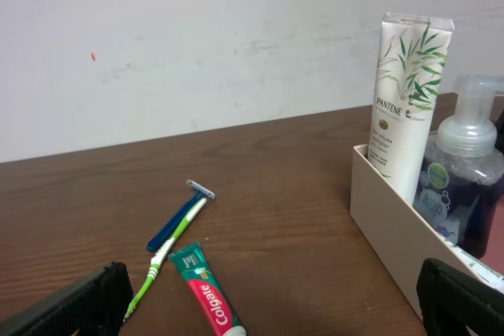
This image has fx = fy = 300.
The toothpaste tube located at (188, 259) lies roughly 240 mm from the fingertips.
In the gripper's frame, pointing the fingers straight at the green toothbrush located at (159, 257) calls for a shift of 114 mm left and 154 mm down.
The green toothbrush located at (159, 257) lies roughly 261 mm from the fingertips.
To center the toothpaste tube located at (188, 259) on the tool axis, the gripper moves 81 mm left and 150 mm down.
